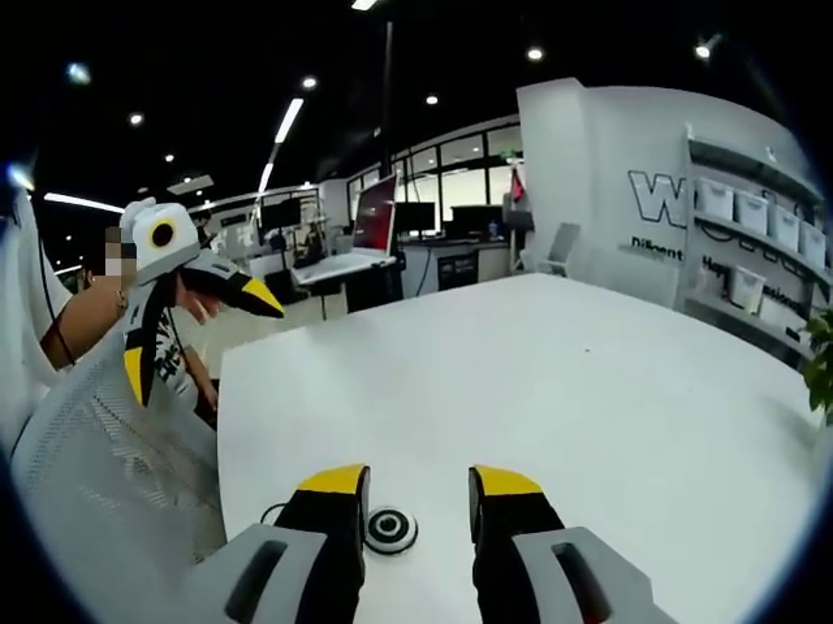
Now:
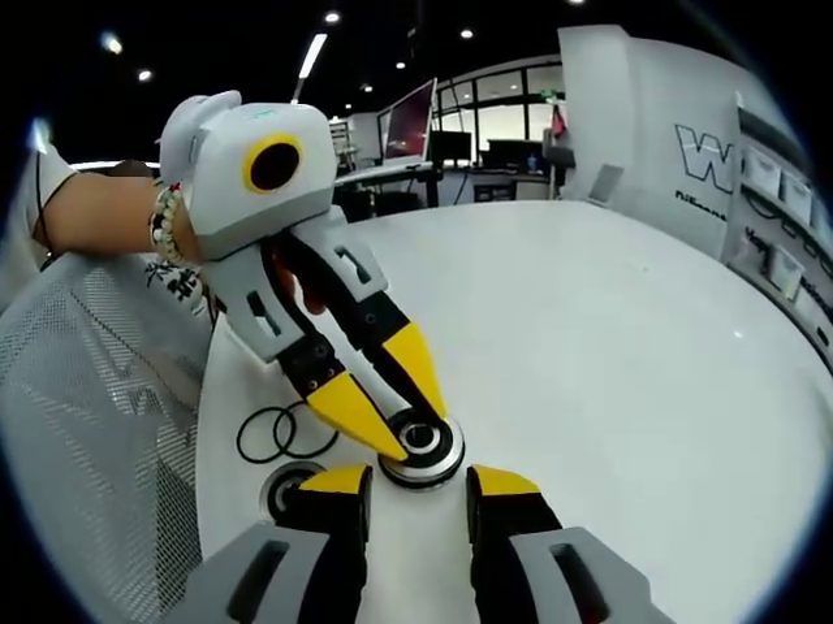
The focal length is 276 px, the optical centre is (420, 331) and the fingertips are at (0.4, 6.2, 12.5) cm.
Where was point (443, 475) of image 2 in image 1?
[407, 544]
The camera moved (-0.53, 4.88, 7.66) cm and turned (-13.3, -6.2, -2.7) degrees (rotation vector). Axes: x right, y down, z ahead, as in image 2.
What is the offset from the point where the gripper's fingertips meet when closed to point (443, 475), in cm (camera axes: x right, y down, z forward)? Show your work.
Same point in image 1: (407, 544)
Lens distortion: too large to triangulate
Estimated depth ≈ 11.3 cm
Right of the camera ≈ 1.1 cm
Down from the camera ≈ 6.5 cm
Offset = (right, down, depth) - fingertips = (1.1, 6.5, 11.3) - (0.4, 6.2, 12.5) = (0.7, 0.3, -1.2) cm
Between the fingers? yes
